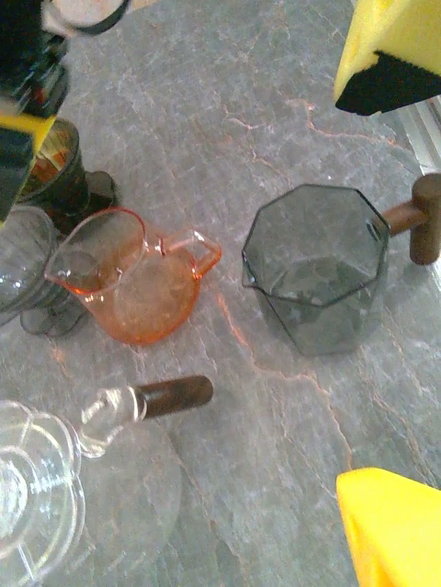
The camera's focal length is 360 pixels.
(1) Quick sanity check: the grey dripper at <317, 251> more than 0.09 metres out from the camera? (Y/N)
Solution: Y
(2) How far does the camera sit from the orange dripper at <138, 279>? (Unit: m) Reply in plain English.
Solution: Estimated at 0.254 metres.
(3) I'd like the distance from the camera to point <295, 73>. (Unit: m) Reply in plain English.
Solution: Approximately 0.405 metres.
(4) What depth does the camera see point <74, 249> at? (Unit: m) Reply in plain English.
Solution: About 0.289 metres.
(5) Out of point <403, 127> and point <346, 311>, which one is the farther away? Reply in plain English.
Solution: Point <403, 127> lies farther out.
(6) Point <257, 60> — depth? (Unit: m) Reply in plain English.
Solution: 0.433 metres, roughly.
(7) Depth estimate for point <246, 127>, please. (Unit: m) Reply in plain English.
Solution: I'd say 0.394 metres.
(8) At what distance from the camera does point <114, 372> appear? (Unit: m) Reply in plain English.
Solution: That's 0.322 metres.
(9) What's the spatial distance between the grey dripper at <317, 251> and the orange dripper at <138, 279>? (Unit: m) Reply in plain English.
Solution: approx 0.124 metres
